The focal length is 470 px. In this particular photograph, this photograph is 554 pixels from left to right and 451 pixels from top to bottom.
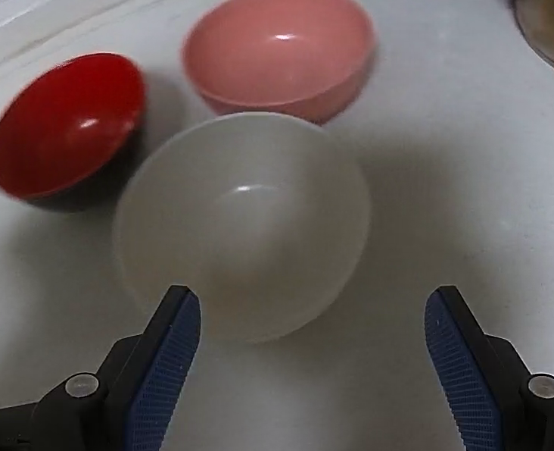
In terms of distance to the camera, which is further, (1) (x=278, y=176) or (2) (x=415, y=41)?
(2) (x=415, y=41)

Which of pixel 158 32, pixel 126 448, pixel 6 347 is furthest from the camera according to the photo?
pixel 158 32

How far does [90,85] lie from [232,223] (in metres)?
0.14

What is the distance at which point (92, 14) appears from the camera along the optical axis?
0.43m

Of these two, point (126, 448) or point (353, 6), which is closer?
point (126, 448)

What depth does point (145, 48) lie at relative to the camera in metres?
0.39

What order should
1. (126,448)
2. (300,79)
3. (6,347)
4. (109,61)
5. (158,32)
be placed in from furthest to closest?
(158,32) → (300,79) → (109,61) → (6,347) → (126,448)

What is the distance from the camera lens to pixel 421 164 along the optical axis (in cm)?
28.1

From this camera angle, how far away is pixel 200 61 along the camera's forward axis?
307mm

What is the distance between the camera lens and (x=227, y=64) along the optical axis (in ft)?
1.06

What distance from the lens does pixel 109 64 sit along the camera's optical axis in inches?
11.42

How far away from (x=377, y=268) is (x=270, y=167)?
86 millimetres

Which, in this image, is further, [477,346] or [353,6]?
[353,6]

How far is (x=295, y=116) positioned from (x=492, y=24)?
0.23 metres

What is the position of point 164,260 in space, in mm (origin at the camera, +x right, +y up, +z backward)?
(-64, -21, -261)

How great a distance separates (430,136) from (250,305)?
0.521ft

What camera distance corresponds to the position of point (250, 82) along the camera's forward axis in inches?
12.74

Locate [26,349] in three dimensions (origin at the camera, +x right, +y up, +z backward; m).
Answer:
(-0.159, -0.082, -0.259)

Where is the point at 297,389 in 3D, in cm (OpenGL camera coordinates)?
(0.9, -8.4, -22.7)

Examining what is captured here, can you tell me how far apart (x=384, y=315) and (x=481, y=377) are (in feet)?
0.54

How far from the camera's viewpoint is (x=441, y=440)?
20.0 centimetres

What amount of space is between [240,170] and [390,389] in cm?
15.3

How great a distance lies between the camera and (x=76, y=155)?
31.0cm
